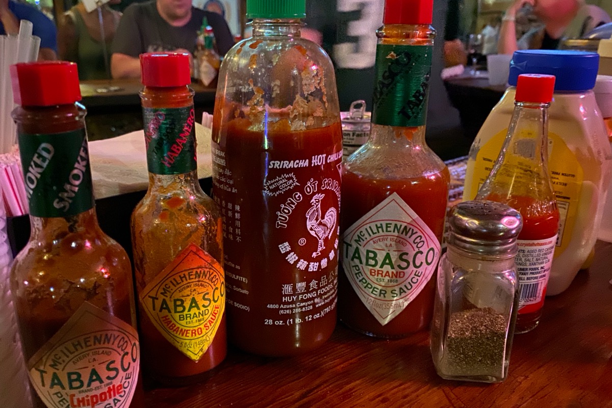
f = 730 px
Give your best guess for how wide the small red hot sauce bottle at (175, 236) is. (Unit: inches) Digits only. 1.8
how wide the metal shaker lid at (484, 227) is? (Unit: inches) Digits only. 1.5
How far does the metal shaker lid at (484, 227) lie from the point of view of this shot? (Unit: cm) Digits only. 38.3
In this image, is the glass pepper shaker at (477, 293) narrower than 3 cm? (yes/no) No.
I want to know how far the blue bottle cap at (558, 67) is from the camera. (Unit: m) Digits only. 0.469
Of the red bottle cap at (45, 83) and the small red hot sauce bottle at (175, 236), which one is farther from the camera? small red hot sauce bottle
